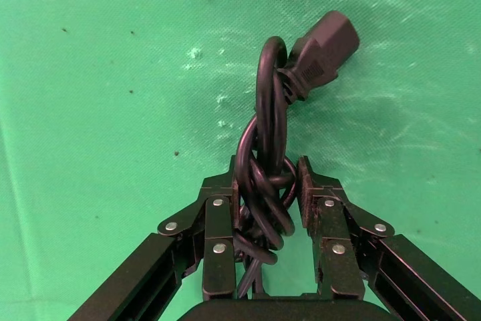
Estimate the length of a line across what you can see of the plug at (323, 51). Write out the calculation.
Physical size ~ 4.4 cm
Opposite edges: (284, 87), (352, 26)
Apparent size = sqrt((352 - 284)**2 + (87 - 26)**2) = 91 px
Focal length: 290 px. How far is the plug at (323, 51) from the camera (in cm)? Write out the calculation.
Depth = focal length * physical size / apparent size = 290 * 4.4 / 91 = 14.0 cm
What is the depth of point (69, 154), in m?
0.21
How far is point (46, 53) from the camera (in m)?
0.19
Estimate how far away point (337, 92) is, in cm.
17.3
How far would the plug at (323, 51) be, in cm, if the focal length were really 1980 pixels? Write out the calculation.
Depth = focal length * physical size / apparent size = 1980 * 4.4 / 91 = 95.7 cm
